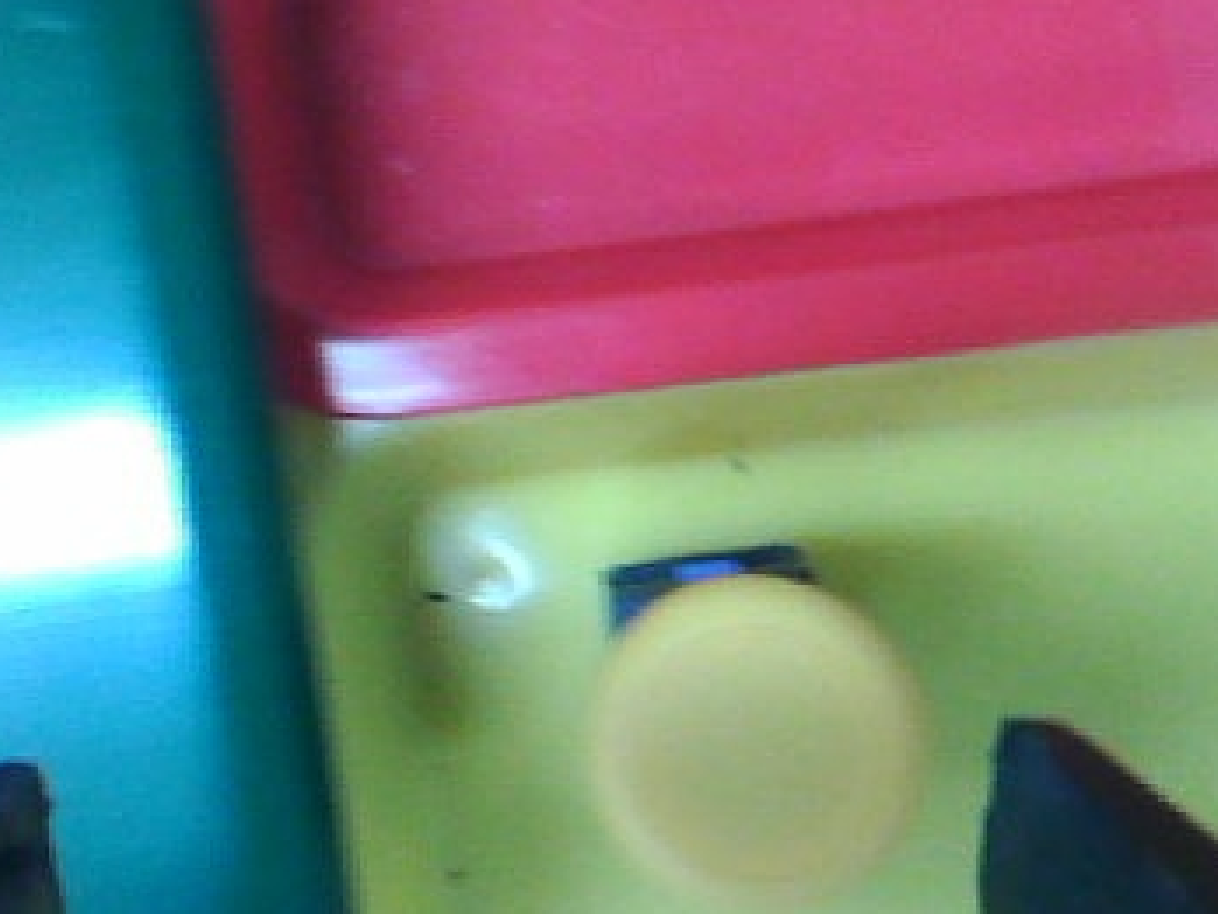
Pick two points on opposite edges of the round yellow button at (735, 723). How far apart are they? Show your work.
Physical size ≈ 3.6 cm
Edges: (593, 723), (922, 723)
Size in pixels = 922 − 593 = 329 px
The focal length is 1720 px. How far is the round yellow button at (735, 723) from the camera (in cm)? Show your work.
Depth = focal length × physical size ÷ size in pixels = 1720 × 3.6 ÷ 329 = 18.8 cm
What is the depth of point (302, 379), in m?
0.24
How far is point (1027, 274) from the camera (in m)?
0.24
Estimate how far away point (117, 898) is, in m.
0.20
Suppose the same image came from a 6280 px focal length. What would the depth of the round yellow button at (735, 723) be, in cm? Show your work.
Depth = focal length × physical size ÷ size in pixels = 6280 × 3.6 ÷ 329 = 68.7 cm
